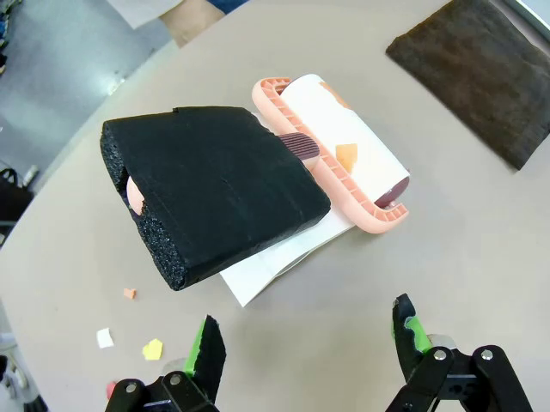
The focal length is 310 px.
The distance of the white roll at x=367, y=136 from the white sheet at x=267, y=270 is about 107 mm.
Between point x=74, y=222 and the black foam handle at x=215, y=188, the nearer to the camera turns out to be the black foam handle at x=215, y=188.
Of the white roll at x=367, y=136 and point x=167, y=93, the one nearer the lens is the white roll at x=367, y=136.
